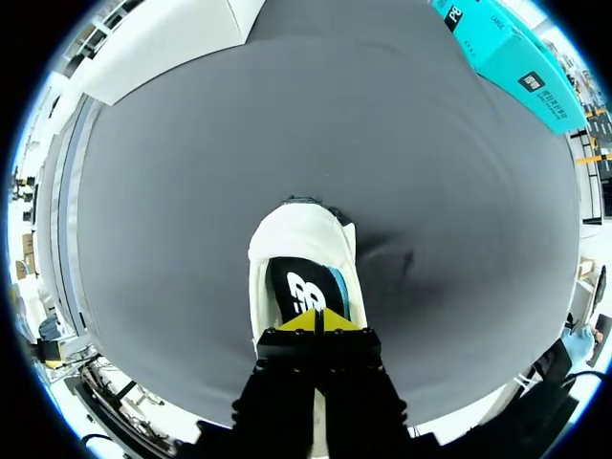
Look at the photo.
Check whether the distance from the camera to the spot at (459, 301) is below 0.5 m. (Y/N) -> Y
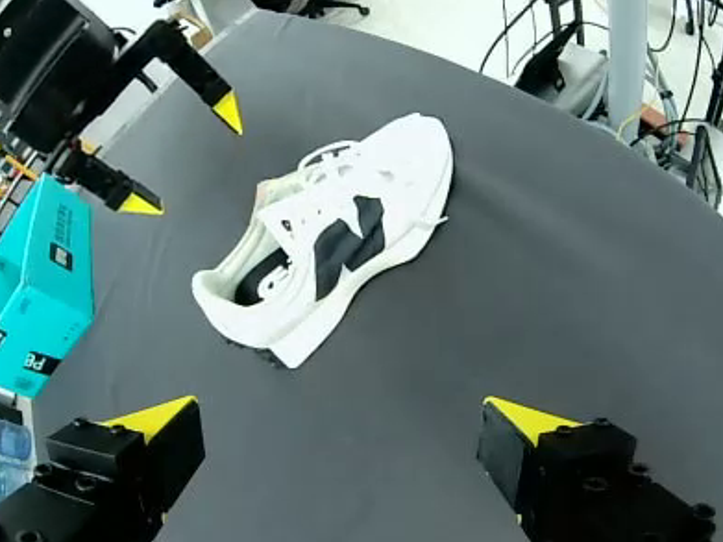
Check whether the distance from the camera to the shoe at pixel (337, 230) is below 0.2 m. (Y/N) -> N
